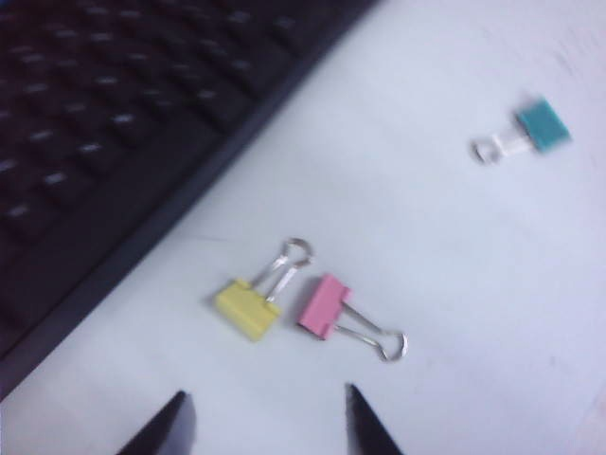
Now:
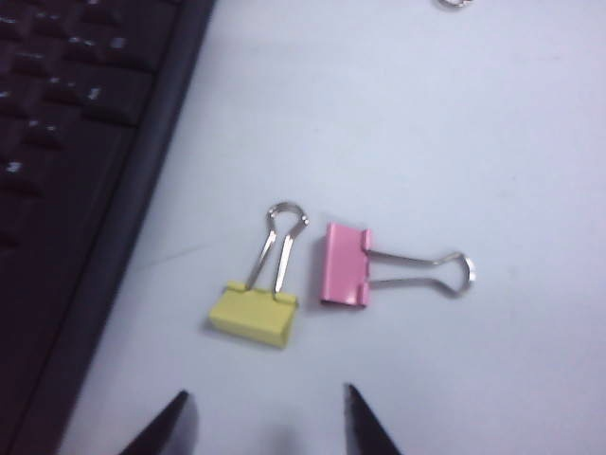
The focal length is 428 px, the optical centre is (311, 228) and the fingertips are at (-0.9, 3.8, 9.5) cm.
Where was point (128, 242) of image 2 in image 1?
[179, 214]
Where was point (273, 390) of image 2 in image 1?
[236, 368]
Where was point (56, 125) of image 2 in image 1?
[169, 102]
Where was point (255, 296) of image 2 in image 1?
[252, 297]
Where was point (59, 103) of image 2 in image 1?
[178, 87]
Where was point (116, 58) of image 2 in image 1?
[233, 74]
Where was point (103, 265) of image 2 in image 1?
[155, 226]
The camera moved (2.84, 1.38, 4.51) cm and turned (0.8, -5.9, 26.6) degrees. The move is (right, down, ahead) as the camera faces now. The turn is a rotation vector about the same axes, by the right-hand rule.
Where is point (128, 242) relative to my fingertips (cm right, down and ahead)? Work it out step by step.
In image 1: (179, 214)
Lens distortion: small
Without the rotation = (179, 214) rotated by (-0.8, 5.9, -26.6) degrees = (233, 269)
Parallax in x = 233 - 128 = 105 px
Pixels from centre = 233 - 311 = -78 px
Depth = (focal length × move right - pixels from centre × move ahead) / parallax = (428 × 2.84 - (-78) × 4.51) / 105 = (1215.52 - (-351.78)) / 105 = 1567.3 / 105 = 14.9 cm
Right of the camera = (x - centre x) × depth / focal length = (128 - 311) × 14.9 / 428 = -6.4 cm
Down from the camera = (y - centre y) × depth / focal length = (242 - 228) × 14.9 / 428 = 0.5 cm
From the fingertips = (right, down, depth) - fingertips = (-6.4, 0.5, 14.9) - (-0.9, 3.8, 9.5) = (-5.5, -3.3, 5.4) cm
If I closed now, would that point be between the fingertips? no
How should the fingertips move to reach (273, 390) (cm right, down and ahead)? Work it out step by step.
In image 1: (236, 368)
Lens distortion: small
Without the rotation = (236, 368) rotated by (-0.8, 5.9, -26.6) degrees = (351, 383)
Parallax in x = 351 - 273 = 78 px
Pixels from centre = 351 - 311 = 40 px
Depth = (focal length × move right - pixels from centre × move ahead) / parallax = (428 × 2.84 - 40 × 4.51) / 78 = (1215.52 - 180.4) / 78 = 1035.12 / 78 = 13.3 cm
Right of the camera = (x - centre x) × depth / focal length = (273 - 311) × 13.3 / 428 = -1.2 cm
Down from the camera = (y - centre y) × depth / focal length = (390 - 228) × 13.3 / 428 = 5.0 cm
From the fingertips = (right, down, depth) - fingertips = (-1.2, 5.0, 13.3) - (-0.9, 3.8, 9.5) = (-0.3, 1.2, 3.8) cm
If I closed now, would that point be between the fingertips? no
